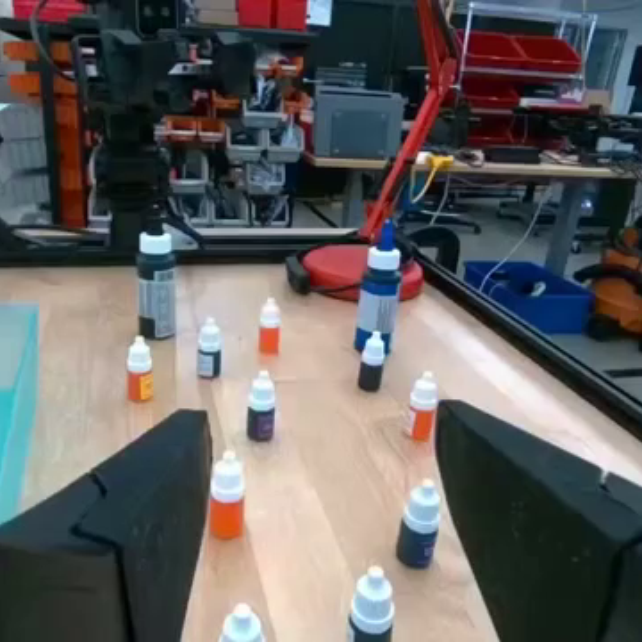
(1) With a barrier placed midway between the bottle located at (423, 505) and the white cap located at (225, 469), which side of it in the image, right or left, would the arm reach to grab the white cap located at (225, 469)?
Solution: left
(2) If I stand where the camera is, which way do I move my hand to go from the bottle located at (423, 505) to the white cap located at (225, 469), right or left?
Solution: left
